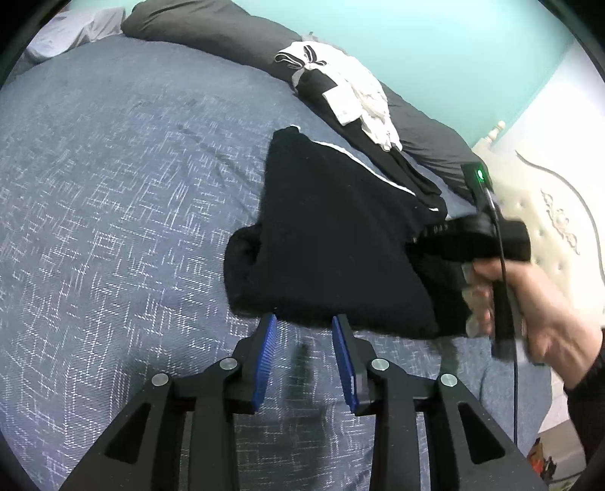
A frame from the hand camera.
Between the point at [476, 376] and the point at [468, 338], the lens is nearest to the point at [476, 376].
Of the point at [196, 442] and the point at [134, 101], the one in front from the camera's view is the point at [196, 442].
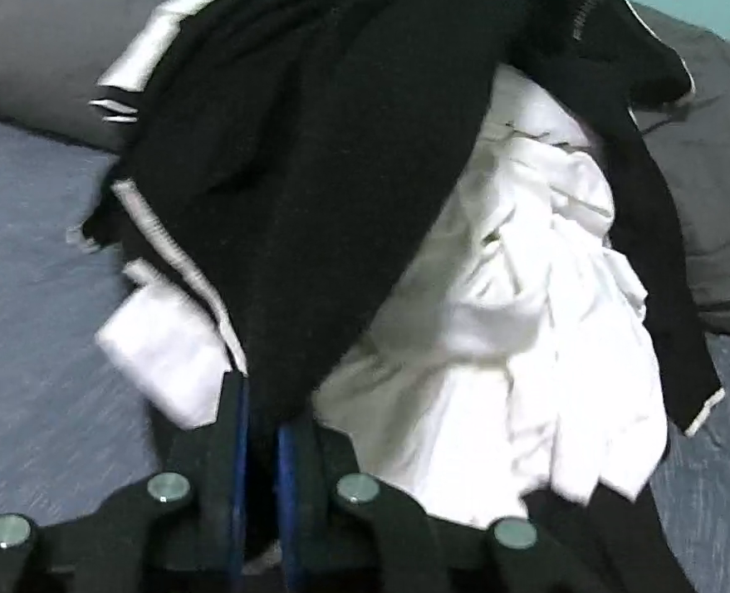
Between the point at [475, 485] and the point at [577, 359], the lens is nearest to the point at [475, 485].
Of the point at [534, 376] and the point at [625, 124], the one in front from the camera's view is the point at [534, 376].
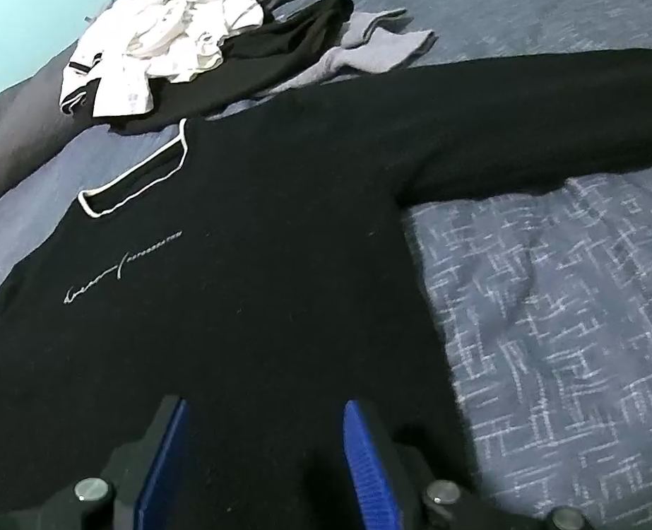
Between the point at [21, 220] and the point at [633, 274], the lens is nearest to the point at [633, 274].
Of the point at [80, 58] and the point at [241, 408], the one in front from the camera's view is the point at [241, 408].
